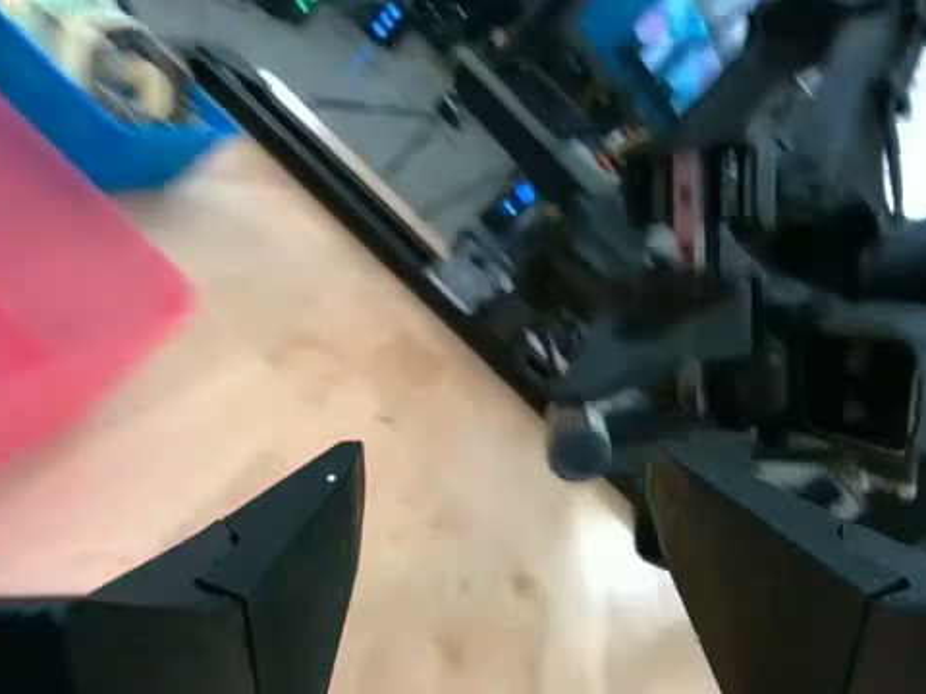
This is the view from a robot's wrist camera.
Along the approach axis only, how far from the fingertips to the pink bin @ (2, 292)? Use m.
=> 0.155
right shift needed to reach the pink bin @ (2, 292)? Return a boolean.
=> False
